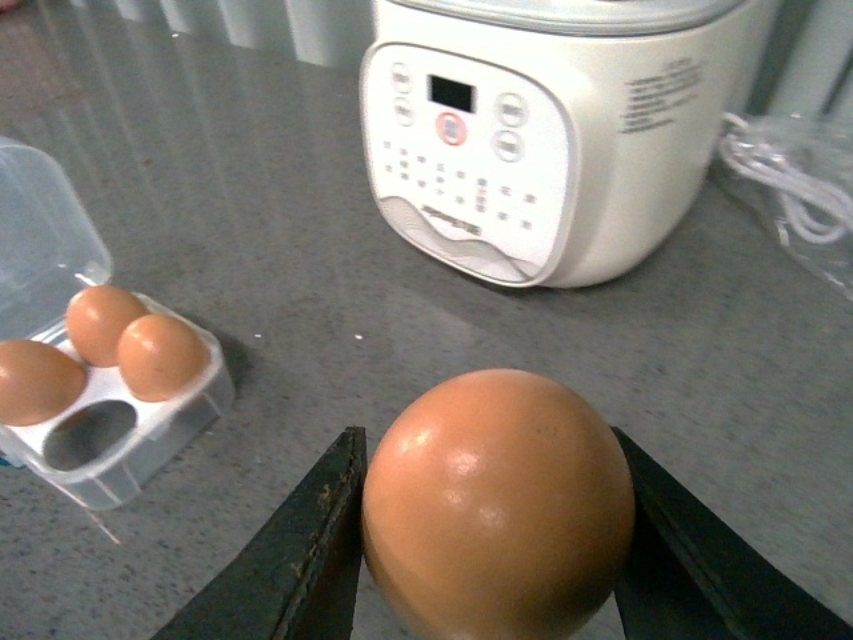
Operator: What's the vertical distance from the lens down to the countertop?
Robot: Approximately 23.6 centimeters
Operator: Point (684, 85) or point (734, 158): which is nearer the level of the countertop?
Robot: Point (734, 158)
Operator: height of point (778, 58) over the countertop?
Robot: Approximately 8.6 centimeters
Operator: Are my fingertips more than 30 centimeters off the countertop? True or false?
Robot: False
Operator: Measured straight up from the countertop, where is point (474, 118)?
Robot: Approximately 12.3 centimeters
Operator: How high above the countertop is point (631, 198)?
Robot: Approximately 8.5 centimeters
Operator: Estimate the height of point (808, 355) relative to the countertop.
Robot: Approximately 0.0 centimeters
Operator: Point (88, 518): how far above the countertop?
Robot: Approximately 0.0 centimeters
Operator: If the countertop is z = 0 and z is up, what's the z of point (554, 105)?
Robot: Approximately 13.9 centimeters
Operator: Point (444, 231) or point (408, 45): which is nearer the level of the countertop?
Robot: Point (444, 231)
